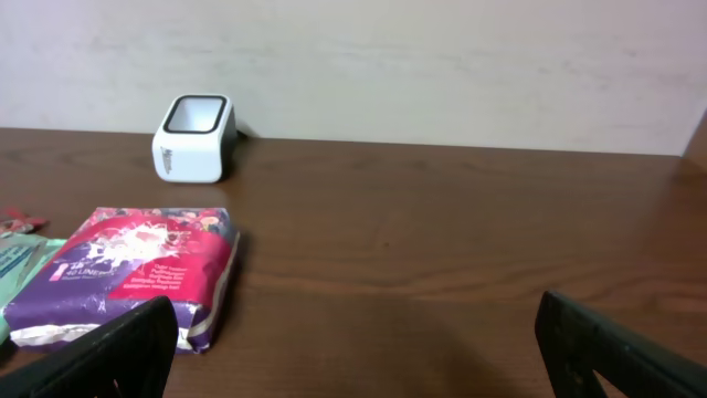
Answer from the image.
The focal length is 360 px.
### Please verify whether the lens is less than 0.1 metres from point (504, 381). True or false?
false

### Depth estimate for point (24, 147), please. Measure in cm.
56 centimetres

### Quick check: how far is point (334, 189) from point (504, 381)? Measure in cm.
30 centimetres

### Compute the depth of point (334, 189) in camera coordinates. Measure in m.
0.48 metres

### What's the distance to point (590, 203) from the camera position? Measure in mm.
467 millimetres

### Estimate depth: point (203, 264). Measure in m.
0.27 metres

